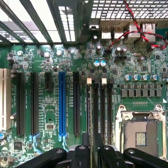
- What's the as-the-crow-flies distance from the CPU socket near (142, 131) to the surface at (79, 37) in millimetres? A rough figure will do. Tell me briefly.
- Looks like 163 mm.
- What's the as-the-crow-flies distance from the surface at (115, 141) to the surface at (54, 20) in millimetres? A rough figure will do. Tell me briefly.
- Looks like 179 mm.
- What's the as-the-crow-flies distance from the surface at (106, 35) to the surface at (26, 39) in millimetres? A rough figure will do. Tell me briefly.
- Looks like 112 mm.
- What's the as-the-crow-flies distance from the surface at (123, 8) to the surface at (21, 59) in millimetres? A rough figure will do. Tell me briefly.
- Looks like 153 mm.
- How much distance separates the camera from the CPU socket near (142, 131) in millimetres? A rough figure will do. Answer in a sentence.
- The CPU socket near (142, 131) sits about 204 mm away.
